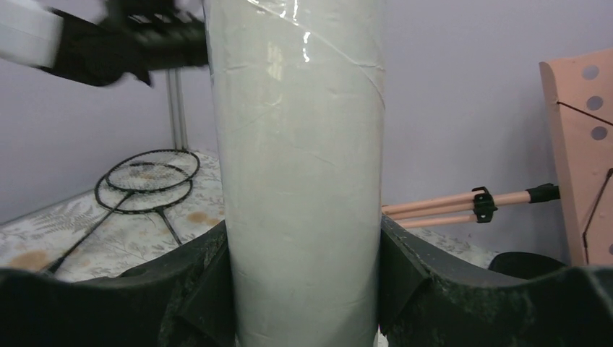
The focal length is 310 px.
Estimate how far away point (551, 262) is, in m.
0.57
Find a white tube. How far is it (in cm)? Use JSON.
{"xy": [296, 61], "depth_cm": 8.3}
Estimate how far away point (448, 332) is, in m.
0.06
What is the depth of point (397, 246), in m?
0.10
